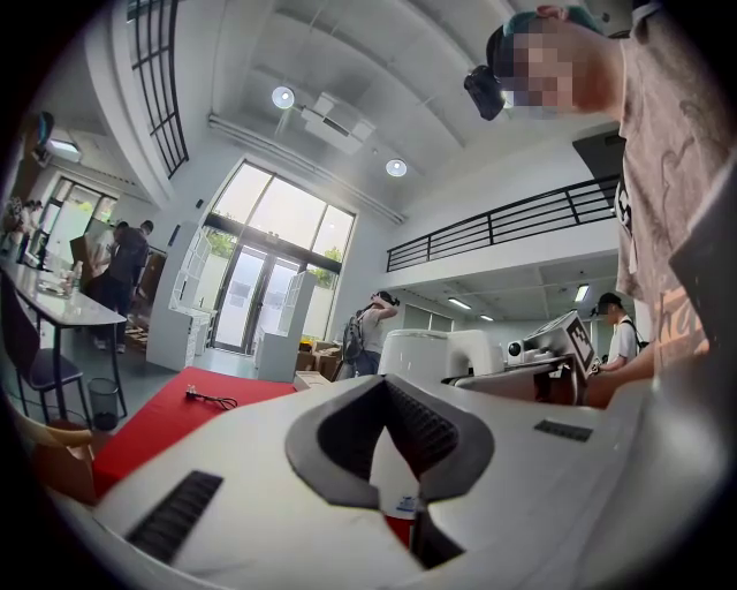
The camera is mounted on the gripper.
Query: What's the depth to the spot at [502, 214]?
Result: 230.0 cm.
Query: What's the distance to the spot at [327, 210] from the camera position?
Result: 376.0 cm.
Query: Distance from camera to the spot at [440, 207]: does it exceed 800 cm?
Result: No.
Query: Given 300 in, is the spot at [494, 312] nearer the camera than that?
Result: Yes.
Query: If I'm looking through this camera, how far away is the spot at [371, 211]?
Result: 422.6 cm.
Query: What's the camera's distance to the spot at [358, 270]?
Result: 393.1 cm.
